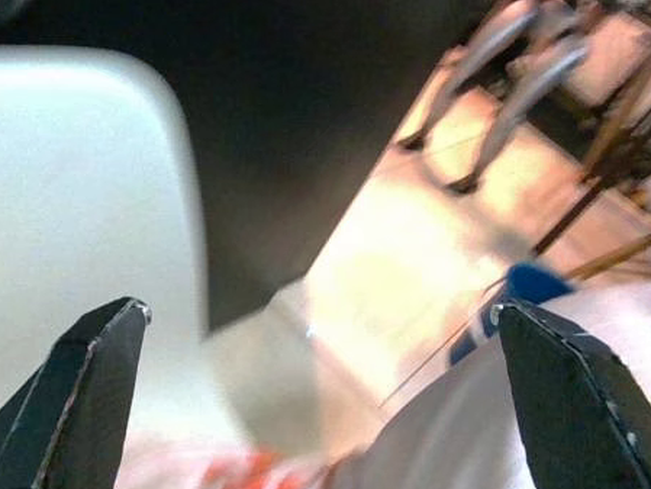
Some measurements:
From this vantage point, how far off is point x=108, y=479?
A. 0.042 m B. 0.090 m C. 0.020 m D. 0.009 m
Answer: B
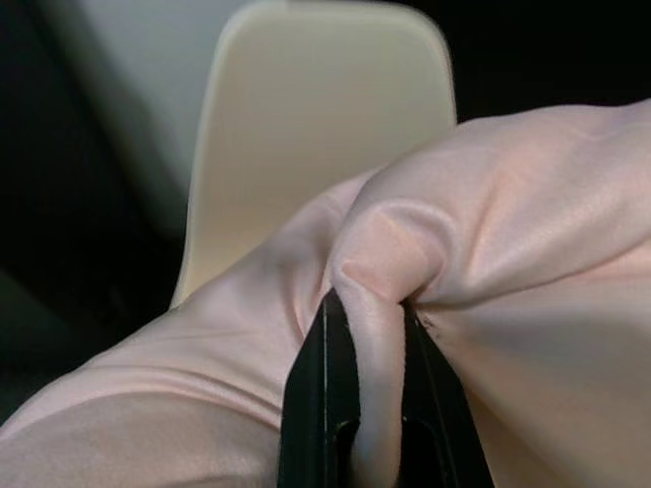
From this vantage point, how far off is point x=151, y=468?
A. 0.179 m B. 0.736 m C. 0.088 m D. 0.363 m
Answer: C
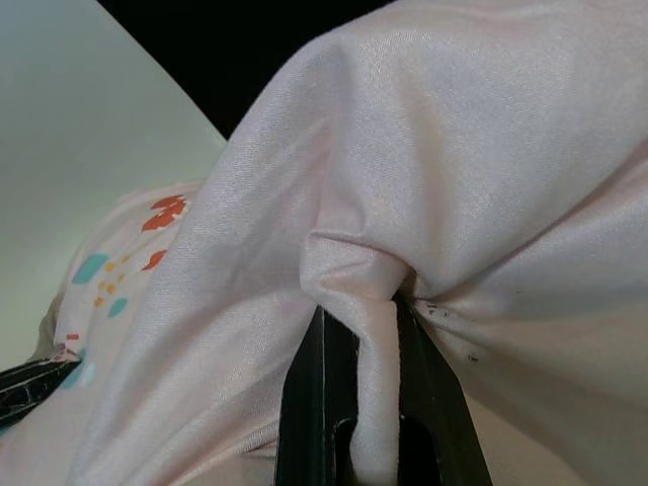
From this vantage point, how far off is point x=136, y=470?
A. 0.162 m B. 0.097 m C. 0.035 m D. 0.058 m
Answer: B
